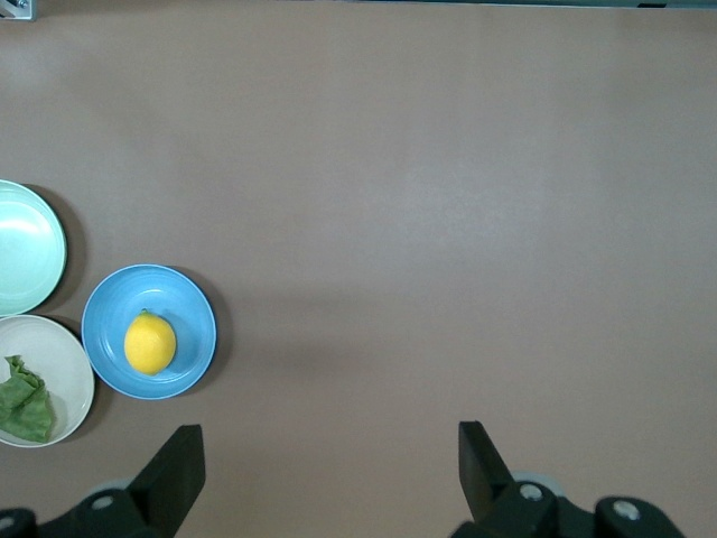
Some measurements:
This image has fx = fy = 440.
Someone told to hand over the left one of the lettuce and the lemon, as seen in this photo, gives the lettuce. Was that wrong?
no
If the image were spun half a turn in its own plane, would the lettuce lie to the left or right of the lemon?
right
